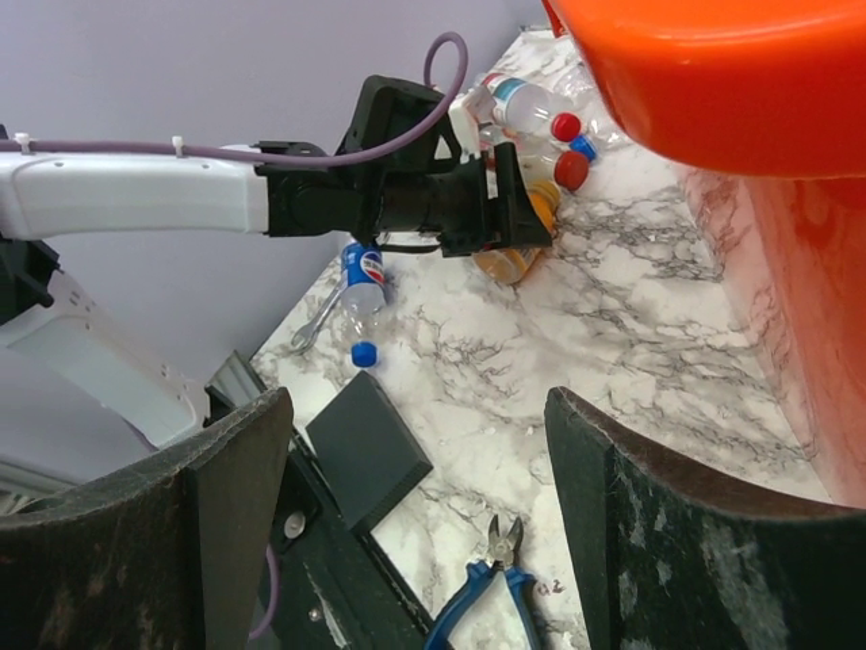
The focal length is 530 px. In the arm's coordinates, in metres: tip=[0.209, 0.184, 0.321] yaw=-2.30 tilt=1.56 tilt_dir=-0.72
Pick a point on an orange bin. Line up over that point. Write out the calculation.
Orange bin: pixel (744, 91)
Where the gripper would land: (680, 604)
Offset right in the picture ≈ 0.088 m
Offset up in the picture ≈ -0.022 m, after correcting for the viewing angle (in raw pixels, the point is above the landing spot)
Picture right, in the arm's axes = (cos(yaw), sin(yaw)) = (cos(-2.30), sin(-2.30)) = (-0.666, -0.746)
Picture up, in the arm's axes = (-sin(yaw), cos(yaw)) = (0.746, -0.666)
Move = offset right * picture right + offset up * picture up = 0.088 * (-0.666, -0.746) + (-0.022) * (0.746, -0.666) = (-0.075, -0.051) m
Goal = tip + move = (0.209, 0.184) + (-0.075, -0.051) = (0.134, 0.133) m
Length of the move = sqrt((-0.075)^2 + (-0.051)^2) = 0.091 m
Lined up before the move (within 0.02 m)? 0.091 >= 0.02, so no
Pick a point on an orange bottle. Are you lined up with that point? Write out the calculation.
Orange bottle: pixel (506, 264)
Where the gripper would land: (680, 604)
Offset right in the picture ≈ -0.073 m
Offset up in the picture ≈ 0.328 m
Picture right, in the arm's axes = (cos(yaw), sin(yaw)) = (cos(-2.30), sin(-2.30)) = (-0.666, -0.746)
Picture up, in the arm's axes = (-sin(yaw), cos(yaw)) = (0.746, -0.666)
Move = offset right * picture right + offset up * picture up = -0.073 * (-0.666, -0.746) + 0.328 * (0.746, -0.666) = (0.293, -0.164) m
Goal = tip + move = (0.209, 0.184) + (0.293, -0.164) = (0.502, 0.020) m
Length of the move = sqrt(0.293^2 + (-0.164)^2) = 0.336 m
Lined up (within 0.02 m)? 0.336 >= 0.02, so no
